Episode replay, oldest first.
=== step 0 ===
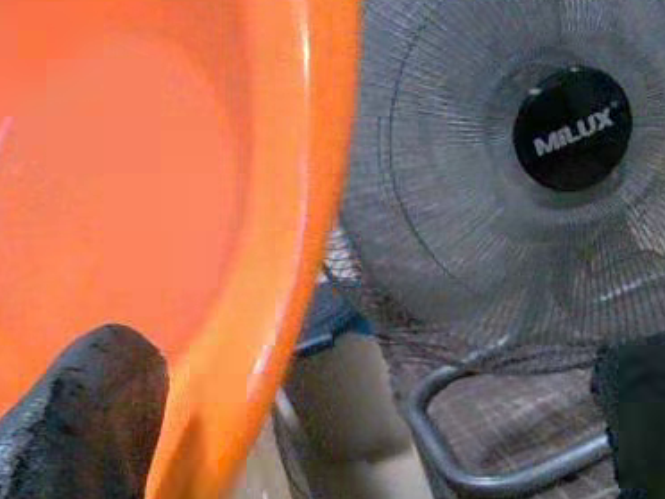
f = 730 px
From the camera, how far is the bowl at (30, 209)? 15.4 centimetres
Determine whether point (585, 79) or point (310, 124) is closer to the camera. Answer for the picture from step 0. point (310, 124)
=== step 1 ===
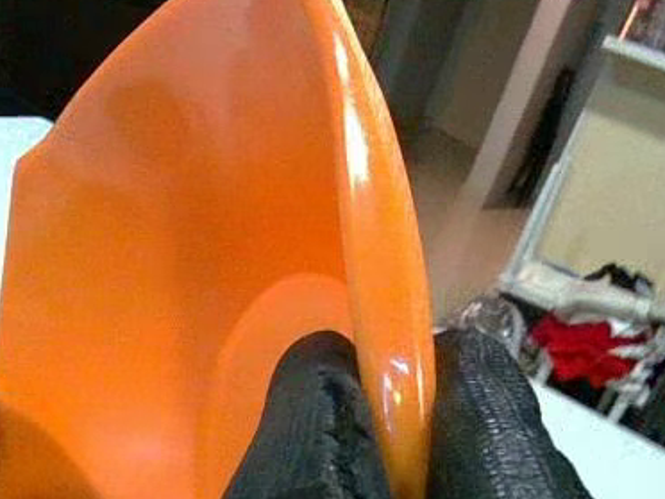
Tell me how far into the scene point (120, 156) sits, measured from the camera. 18.4 centimetres
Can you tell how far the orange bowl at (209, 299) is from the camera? 19.0 centimetres
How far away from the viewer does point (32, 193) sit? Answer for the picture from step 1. 20.0 centimetres
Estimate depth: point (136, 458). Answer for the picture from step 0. 8.6 centimetres
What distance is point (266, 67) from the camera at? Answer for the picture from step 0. 10.0 centimetres
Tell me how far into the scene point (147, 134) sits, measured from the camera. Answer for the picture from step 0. 13.6 centimetres
